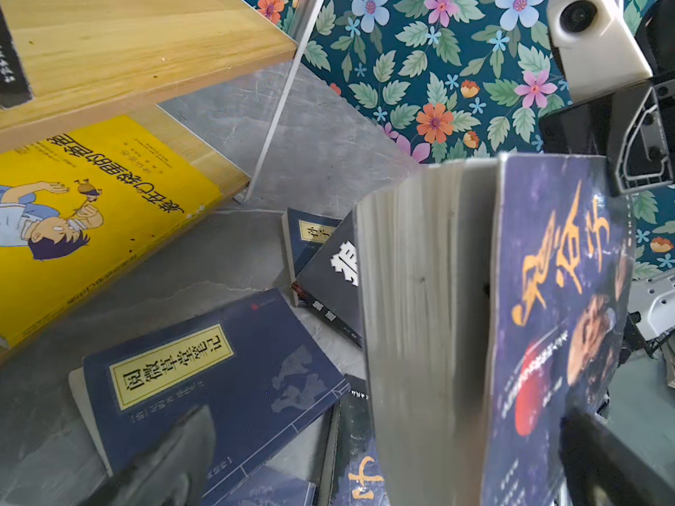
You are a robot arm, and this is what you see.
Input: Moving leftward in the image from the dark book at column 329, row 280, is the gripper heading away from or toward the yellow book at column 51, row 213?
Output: Toward.
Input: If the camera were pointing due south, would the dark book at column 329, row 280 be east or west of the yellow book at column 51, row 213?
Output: West.
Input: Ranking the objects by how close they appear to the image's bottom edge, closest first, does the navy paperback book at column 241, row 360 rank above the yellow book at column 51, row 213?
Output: Yes.
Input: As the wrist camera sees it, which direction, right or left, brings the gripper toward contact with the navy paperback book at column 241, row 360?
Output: Left.
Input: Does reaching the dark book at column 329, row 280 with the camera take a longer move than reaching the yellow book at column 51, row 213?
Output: Yes.
